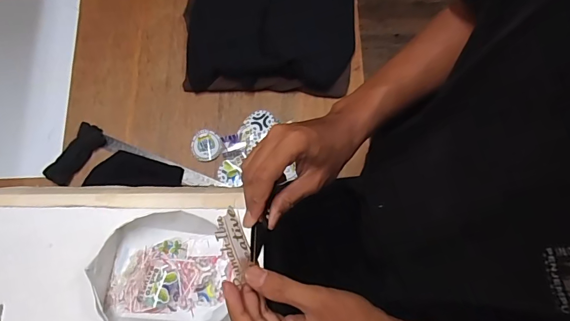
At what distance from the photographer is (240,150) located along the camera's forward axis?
0.767 m

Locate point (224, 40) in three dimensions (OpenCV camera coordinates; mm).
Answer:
(-124, -248, 798)

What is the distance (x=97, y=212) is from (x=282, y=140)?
35.4 cm

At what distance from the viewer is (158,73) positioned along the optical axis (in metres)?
0.814

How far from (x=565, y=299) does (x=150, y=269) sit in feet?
1.544

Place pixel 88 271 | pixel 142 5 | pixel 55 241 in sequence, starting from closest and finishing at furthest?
pixel 88 271 < pixel 55 241 < pixel 142 5

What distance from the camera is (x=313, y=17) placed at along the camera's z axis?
852mm

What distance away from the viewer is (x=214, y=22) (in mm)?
800

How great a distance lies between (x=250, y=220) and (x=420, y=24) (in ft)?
5.438

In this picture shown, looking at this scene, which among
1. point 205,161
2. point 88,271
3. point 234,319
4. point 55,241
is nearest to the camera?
point 234,319

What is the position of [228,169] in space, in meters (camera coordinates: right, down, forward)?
(-0.111, 0.017, 0.757)

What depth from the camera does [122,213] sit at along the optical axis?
1.846 feet

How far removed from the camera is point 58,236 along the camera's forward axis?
21.73 inches

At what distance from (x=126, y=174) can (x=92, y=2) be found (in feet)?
1.291

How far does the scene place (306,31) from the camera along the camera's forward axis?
84.3 cm

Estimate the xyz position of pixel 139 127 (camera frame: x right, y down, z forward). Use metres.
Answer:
(-0.296, -0.068, 0.785)

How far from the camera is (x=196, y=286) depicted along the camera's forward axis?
1.742 feet

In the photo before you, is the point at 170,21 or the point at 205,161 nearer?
the point at 205,161

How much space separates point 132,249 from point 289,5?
0.600 metres

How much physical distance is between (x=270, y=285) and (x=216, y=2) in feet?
2.216

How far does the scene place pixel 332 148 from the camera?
1.243 feet

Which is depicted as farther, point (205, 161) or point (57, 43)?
point (57, 43)

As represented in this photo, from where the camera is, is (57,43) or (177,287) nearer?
(177,287)
